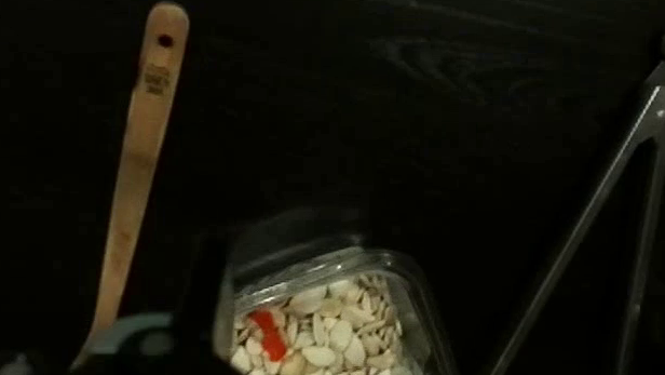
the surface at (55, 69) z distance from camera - 17 inches
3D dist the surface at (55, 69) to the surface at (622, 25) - 13 inches
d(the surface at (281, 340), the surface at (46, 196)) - 6 inches
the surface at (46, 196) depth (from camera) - 18 inches
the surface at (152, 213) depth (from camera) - 18 inches
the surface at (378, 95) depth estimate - 18 inches
